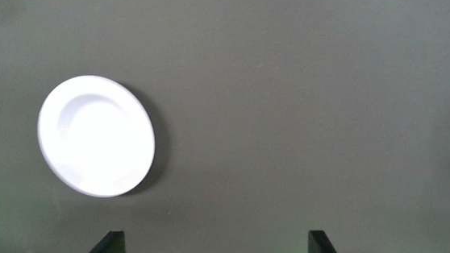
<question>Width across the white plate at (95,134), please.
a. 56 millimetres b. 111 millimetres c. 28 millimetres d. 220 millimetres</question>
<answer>d. 220 millimetres</answer>
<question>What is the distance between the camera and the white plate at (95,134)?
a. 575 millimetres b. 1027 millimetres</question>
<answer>a. 575 millimetres</answer>
